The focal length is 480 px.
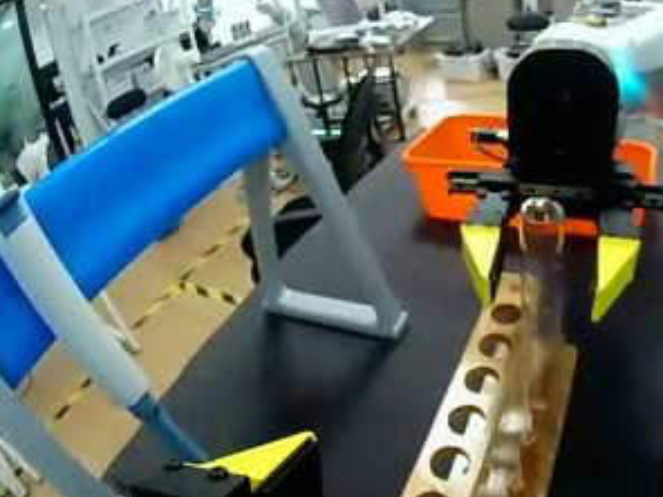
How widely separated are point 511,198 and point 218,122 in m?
0.201

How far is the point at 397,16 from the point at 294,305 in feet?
7.196

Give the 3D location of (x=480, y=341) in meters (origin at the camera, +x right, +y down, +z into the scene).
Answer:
(0.096, 0.061, 0.296)

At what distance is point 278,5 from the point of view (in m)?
2.607

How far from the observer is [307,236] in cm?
63.8

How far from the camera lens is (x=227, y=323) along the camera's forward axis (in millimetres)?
531

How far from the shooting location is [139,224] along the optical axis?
26.5 cm

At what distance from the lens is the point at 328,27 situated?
7.174 ft

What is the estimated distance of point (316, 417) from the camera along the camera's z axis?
0.390 m

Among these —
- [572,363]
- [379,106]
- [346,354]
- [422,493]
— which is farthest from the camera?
[379,106]

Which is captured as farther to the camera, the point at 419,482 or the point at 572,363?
the point at 572,363

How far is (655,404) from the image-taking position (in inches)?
11.41

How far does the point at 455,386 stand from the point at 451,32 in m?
5.360

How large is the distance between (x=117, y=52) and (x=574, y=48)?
15.772ft

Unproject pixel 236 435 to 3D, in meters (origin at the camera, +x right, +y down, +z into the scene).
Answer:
(-0.094, 0.161, 0.399)

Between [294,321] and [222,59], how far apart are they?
284.5cm

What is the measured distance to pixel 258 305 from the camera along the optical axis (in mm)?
542

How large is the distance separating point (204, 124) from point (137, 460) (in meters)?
0.312

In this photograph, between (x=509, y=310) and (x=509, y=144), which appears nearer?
(x=509, y=144)

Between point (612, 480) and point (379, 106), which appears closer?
point (612, 480)

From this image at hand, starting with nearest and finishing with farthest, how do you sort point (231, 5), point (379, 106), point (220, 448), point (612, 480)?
point (612, 480), point (220, 448), point (379, 106), point (231, 5)

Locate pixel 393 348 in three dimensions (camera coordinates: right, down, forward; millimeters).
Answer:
(55, 92, 431)

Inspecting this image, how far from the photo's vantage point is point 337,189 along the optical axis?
1.269ft
